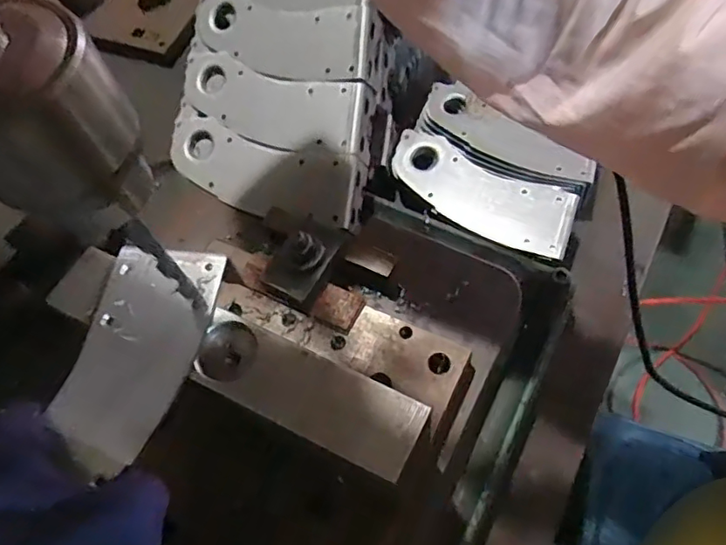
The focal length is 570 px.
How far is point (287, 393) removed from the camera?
0.285 m

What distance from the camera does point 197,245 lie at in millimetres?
472

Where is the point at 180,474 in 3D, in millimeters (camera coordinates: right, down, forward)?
(-118, 131, 377)

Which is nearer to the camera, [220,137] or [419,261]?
[419,261]

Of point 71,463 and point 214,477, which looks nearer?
point 71,463

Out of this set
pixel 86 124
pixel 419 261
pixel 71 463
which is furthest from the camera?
pixel 419 261

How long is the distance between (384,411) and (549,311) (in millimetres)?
216

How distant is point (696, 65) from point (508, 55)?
0.073 metres

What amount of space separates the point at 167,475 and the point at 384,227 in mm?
236

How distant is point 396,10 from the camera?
243 mm

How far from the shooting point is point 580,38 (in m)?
0.216

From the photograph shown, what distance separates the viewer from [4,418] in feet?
0.904

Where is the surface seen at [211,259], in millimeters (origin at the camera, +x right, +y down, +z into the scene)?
(-83, -7, 320)

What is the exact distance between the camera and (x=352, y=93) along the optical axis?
0.468m

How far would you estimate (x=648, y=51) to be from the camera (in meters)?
0.200

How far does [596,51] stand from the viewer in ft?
0.710

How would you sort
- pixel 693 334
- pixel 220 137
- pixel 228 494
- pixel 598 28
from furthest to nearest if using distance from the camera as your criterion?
pixel 693 334
pixel 220 137
pixel 228 494
pixel 598 28

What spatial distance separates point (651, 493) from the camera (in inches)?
20.51

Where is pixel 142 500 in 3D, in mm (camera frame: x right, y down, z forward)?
(-101, 104, 267)

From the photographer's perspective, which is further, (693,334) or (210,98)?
(693,334)

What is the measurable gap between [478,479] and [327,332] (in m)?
0.151

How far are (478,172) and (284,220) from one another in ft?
0.590

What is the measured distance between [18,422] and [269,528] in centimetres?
17.1
